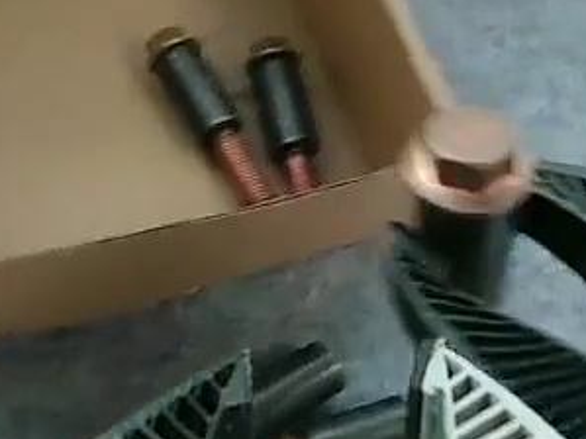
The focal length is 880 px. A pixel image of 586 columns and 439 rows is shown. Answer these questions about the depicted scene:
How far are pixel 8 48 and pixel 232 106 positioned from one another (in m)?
0.087

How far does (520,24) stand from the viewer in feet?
1.172

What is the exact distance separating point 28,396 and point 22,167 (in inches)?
3.06

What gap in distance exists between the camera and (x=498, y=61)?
1.140ft

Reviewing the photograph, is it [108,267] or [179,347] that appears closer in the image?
[108,267]

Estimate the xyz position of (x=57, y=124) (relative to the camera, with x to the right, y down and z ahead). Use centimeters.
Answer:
(-8.1, -3.3, 30.7)

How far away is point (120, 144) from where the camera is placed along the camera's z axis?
307 mm

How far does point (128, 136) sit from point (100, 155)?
12 millimetres

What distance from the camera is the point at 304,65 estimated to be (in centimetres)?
33.0

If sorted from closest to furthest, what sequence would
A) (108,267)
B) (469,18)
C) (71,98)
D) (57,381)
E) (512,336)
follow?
(512,336) < (108,267) < (57,381) < (71,98) < (469,18)

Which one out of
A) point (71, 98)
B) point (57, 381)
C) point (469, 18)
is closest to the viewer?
point (57, 381)

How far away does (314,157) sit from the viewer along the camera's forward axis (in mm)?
307

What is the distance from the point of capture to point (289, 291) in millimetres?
294

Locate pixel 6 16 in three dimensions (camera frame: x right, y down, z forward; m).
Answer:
(-0.104, -0.074, 0.324)

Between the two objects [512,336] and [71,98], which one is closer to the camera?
[512,336]

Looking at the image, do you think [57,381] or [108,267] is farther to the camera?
[57,381]

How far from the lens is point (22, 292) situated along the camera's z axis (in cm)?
24.6

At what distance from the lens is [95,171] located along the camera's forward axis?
30.0 cm

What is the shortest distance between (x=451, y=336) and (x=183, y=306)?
156mm

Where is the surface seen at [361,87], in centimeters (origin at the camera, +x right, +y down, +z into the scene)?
(2.3, -4.5, 30.3)

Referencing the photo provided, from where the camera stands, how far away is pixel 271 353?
0.927ft

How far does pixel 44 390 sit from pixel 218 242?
7.3 centimetres

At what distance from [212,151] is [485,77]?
115mm
